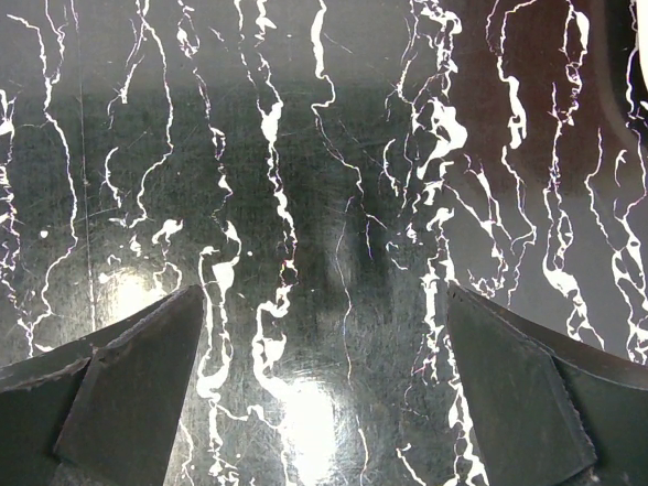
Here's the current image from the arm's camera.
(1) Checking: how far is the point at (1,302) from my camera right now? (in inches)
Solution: 11.2 inches.
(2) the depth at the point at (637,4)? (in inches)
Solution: 12.0 inches.
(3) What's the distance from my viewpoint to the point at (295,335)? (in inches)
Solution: 11.8 inches.
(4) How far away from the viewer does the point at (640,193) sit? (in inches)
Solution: 12.6 inches.
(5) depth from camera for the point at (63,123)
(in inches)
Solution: 11.3 inches.
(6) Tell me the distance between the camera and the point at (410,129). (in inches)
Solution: 12.0 inches.
